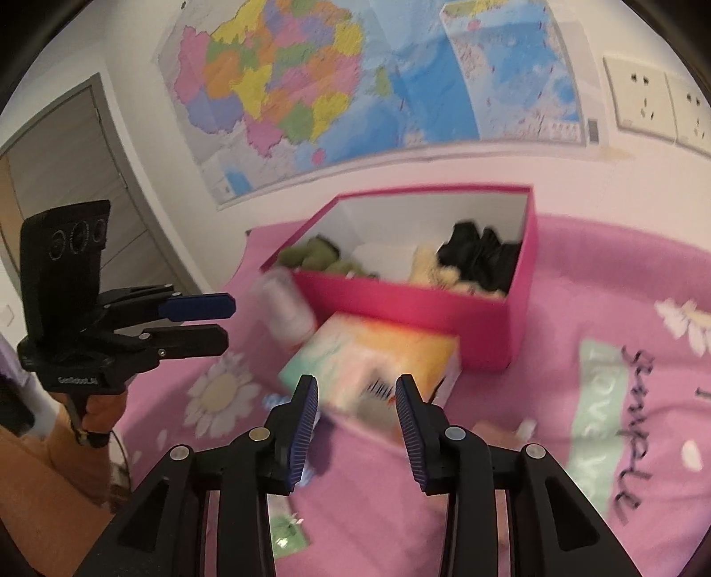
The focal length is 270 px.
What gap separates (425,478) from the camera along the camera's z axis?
67mm

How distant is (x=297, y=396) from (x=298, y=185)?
0.491m

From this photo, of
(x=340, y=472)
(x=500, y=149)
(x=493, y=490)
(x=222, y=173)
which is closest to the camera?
(x=493, y=490)

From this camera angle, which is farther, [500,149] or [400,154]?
[400,154]

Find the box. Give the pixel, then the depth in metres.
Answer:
(422, 306), 0.196 metres

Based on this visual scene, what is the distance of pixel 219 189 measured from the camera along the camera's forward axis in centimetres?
67.2

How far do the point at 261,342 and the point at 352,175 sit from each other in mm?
297

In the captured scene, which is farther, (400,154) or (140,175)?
(140,175)

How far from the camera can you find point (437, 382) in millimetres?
178

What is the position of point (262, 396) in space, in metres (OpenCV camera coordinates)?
(-0.106, 0.096, 0.284)

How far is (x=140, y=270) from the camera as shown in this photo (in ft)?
3.567

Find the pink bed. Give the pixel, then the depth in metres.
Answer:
(578, 311), 0.215 metres

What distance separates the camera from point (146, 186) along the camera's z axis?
3.295 feet

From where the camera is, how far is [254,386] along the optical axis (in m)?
0.301

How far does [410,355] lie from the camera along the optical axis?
194 millimetres

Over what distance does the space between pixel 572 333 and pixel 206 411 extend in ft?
1.368

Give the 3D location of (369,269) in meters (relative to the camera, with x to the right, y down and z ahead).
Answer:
(0.017, -0.058, 0.390)

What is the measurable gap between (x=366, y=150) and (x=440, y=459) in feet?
1.330

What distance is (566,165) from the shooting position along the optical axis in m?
0.213
